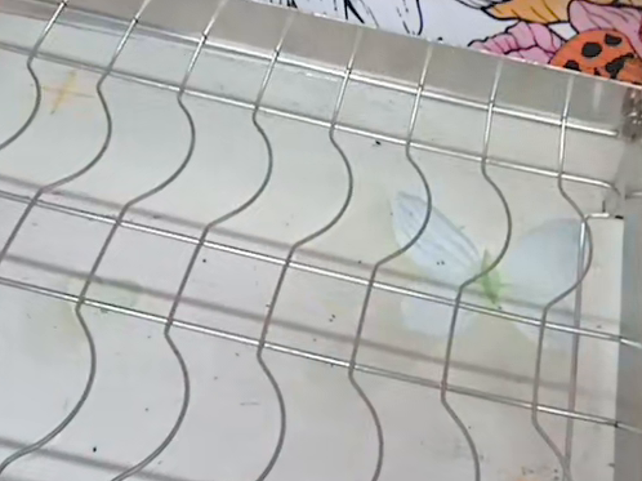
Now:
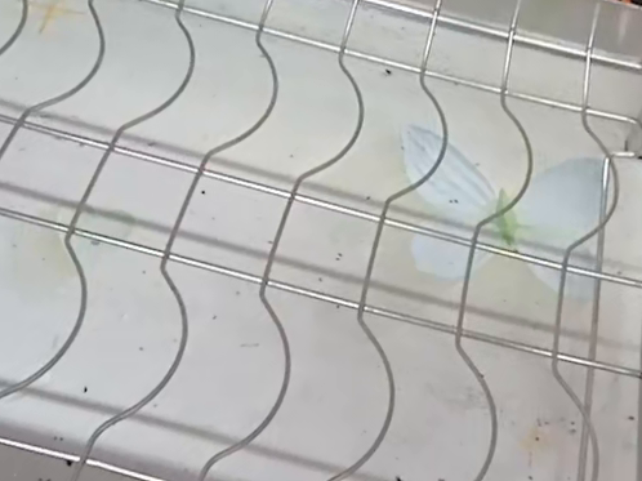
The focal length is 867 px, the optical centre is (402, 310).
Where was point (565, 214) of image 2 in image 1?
[544, 272]
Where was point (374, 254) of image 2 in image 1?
[364, 315]
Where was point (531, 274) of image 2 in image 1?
[513, 330]
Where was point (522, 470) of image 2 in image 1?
out of view
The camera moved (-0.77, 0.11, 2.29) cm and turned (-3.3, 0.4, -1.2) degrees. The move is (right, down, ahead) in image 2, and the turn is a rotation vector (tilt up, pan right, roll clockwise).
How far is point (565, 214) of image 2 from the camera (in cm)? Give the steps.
Same point in image 1: (544, 272)
Lens distortion: small, but non-square pixels can throw off triangulation
Estimated depth: about 41.2 cm
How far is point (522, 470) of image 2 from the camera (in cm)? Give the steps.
Same point in image 1: out of view, so can't triangulate
Estimated depth: about 34.4 cm
